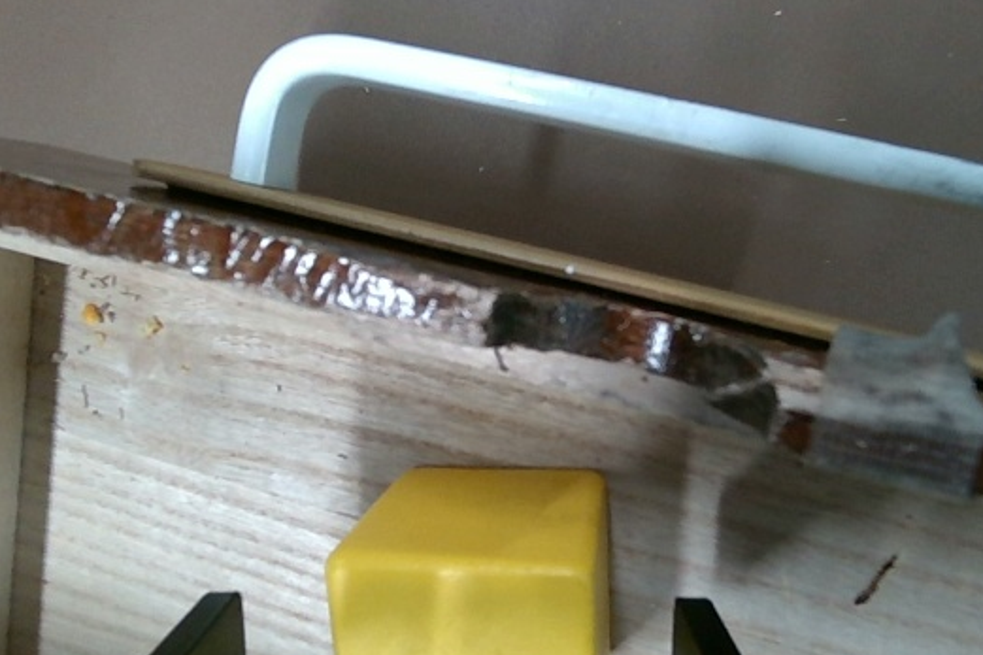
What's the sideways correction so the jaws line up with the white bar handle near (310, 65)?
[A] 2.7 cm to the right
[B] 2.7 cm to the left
[B] 2.7 cm to the left
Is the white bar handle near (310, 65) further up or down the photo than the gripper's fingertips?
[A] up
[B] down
[A] up
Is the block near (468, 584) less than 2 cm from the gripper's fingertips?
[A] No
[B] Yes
[A] No
